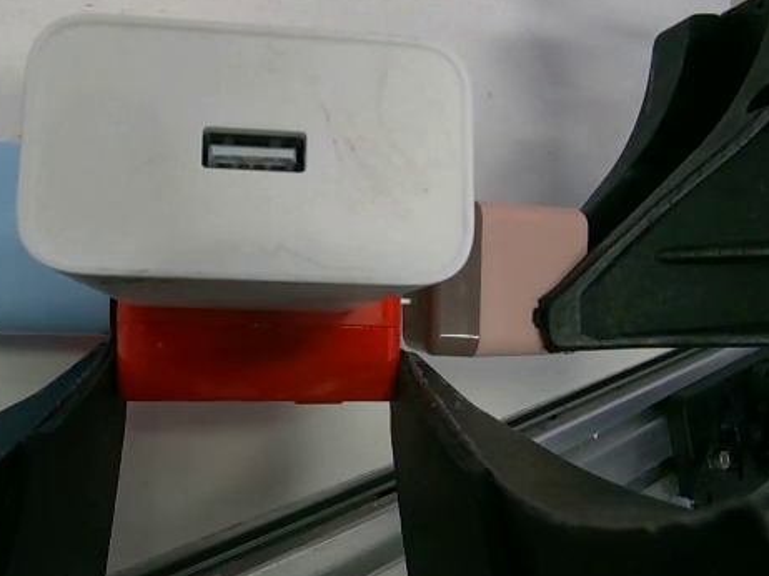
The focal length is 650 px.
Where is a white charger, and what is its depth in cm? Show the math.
Pixel: (212, 165)
Endpoints: (22, 152), (472, 185)
Size in pixels = sqrt((472 - 22)^2 + (185 - 152)^2) = 451 px
Real size: about 5.5 cm
Distance from the camera = focal length * real size / size in pixels = 650 * 5.5 / 451 = 7.9 cm
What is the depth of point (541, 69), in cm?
31.5
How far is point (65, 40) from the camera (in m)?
0.077
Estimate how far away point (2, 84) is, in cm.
17.1
